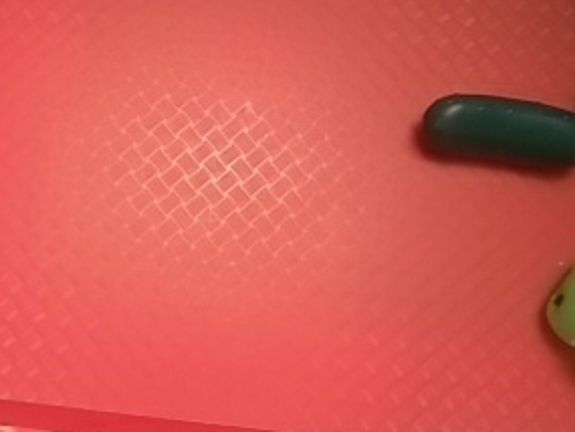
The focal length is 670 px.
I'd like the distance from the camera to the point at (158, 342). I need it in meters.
0.279 m
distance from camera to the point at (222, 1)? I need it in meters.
0.311 m
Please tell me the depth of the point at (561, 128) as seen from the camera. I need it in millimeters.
303 mm
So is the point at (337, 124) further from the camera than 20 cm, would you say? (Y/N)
Y
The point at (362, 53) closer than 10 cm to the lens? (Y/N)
N
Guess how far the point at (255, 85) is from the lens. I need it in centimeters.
30.7 cm
